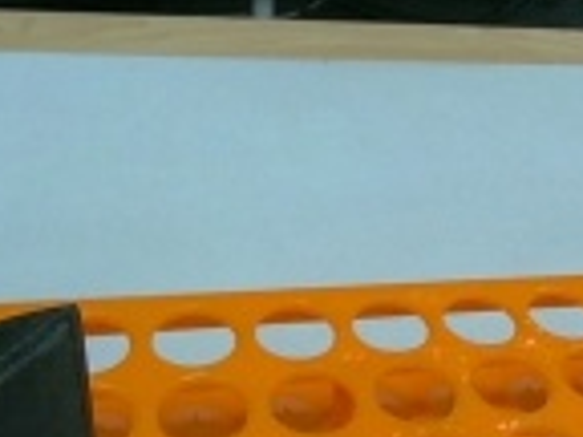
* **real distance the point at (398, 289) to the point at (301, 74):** 23.1 cm
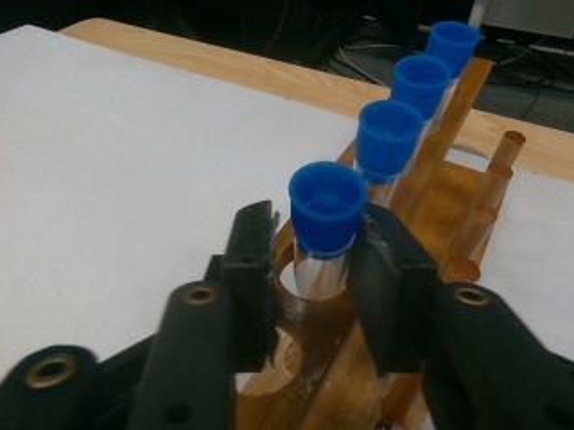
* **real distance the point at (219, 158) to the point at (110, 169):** 8.2 cm
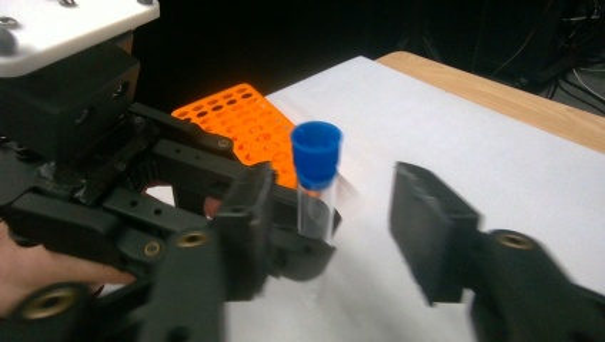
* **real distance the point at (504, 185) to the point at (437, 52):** 138.6 cm
